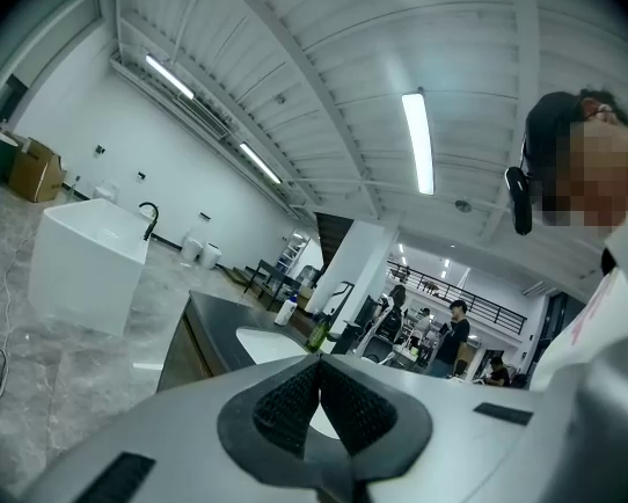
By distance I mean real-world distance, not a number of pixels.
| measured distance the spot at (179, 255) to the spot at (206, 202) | 5 ft |
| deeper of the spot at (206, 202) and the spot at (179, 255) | the spot at (206, 202) |
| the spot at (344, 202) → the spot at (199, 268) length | 11 ft |
